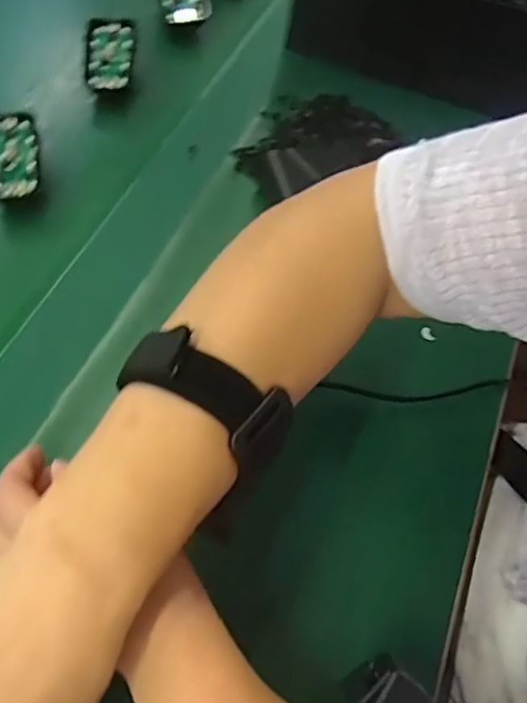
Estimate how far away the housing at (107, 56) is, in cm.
50.6
